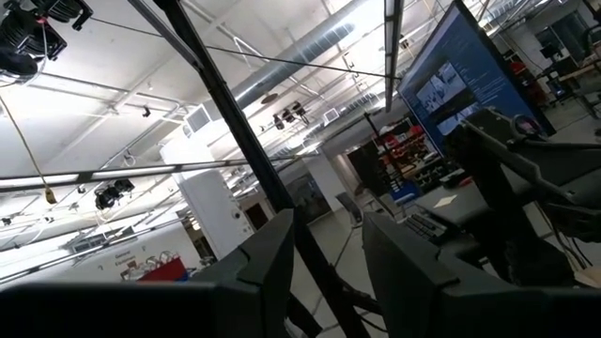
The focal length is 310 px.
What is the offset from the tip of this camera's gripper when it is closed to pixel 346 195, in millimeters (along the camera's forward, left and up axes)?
(5006, -750, -410)

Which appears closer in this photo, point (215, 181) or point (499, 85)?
point (499, 85)

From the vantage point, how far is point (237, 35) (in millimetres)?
3284

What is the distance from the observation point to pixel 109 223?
492.8 centimetres

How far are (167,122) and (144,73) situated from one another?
0.99 metres

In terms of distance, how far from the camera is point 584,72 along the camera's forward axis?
13.950 feet

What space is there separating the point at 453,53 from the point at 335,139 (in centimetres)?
435.9

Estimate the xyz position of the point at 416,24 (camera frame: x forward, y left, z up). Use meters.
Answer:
(4.708, -1.802, 2.261)

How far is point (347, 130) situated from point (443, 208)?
4.22 meters

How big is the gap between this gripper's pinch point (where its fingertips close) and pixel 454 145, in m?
0.44

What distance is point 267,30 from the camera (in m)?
3.48

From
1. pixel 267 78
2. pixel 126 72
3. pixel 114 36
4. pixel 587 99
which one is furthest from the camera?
pixel 587 99

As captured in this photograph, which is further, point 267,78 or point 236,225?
point 236,225

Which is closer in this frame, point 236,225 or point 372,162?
point 236,225

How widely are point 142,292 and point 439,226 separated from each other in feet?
3.92

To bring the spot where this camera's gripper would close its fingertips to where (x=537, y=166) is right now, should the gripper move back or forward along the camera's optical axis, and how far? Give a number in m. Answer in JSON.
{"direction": "forward", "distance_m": 0.208}

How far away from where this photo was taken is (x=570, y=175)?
28.6 cm

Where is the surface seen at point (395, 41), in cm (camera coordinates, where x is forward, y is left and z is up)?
(345.8, -108.5, 146.5)

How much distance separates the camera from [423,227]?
1.17 metres

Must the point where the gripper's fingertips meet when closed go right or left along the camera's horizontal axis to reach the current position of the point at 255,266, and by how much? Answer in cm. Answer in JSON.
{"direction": "left", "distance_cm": 2.0}

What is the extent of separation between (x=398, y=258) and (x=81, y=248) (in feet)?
19.66

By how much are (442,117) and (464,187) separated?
303 mm

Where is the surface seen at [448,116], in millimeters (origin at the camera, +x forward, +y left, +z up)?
(1152, -561, 202)

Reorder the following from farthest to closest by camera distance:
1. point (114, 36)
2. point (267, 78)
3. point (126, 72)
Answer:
point (267, 78)
point (126, 72)
point (114, 36)

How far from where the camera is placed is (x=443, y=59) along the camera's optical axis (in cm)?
97.4

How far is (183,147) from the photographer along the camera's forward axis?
395.8cm

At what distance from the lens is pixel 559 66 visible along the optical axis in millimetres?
4432
